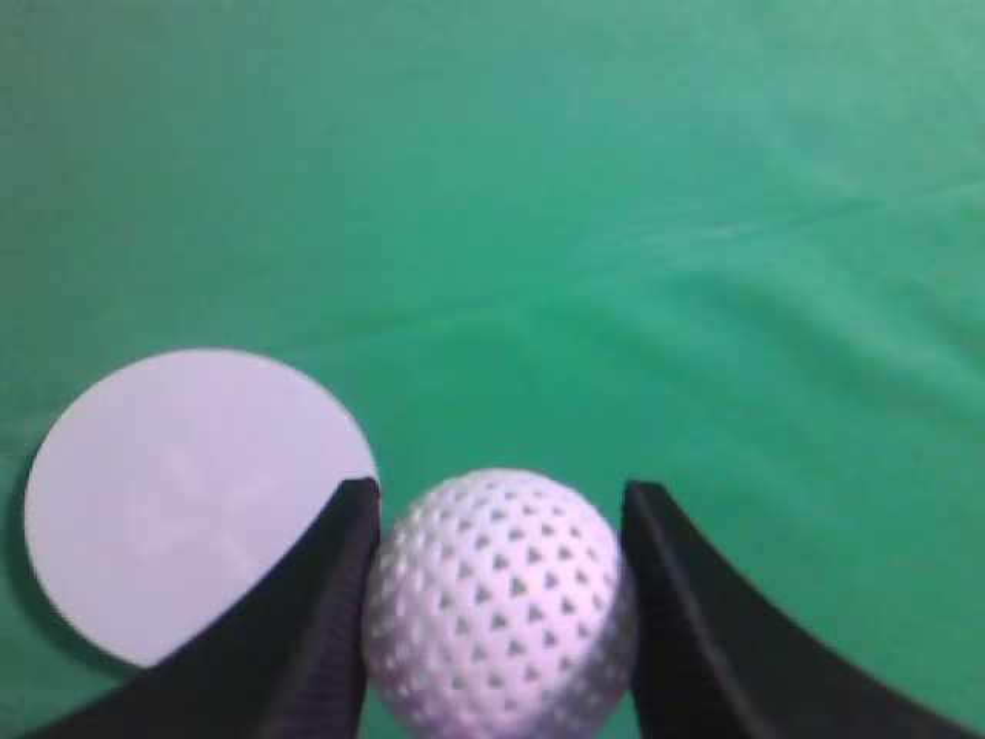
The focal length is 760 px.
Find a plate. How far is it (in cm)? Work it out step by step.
Position in the image: (185, 491)
Endpoints: (47, 597), (299, 373)
Size in pixels = sqrt((299 - 47)^2 + (597 - 373)^2) = 337 px
Real size: about 11.5 cm
Depth = focal length * real size / size in pixels = 760 * 11.5 / 337 = 25.9 cm
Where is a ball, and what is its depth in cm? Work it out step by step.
Position in the image: (505, 602)
Endpoints: (368, 603), (630, 603)
Size in pixels = 630 - 368 = 262 px
Real size: about 3.4 cm
Depth = focal length * real size / size in pixels = 760 * 3.4 / 262 = 9.9 cm
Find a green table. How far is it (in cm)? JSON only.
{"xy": [691, 230], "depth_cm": 27.8}
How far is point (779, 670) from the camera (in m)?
0.071
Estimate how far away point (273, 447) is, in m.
0.273
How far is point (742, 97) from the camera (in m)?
0.276
